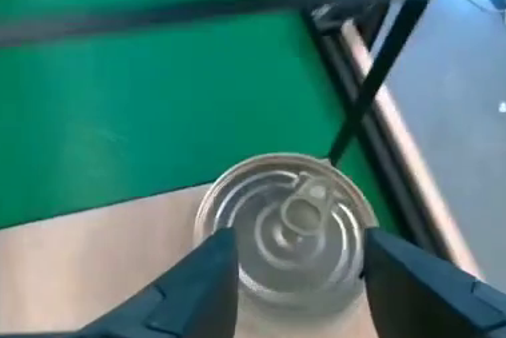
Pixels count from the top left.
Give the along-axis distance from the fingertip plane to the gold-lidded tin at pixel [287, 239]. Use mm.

86 millimetres

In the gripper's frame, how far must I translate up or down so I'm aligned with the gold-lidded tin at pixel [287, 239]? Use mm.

down: 47 millimetres

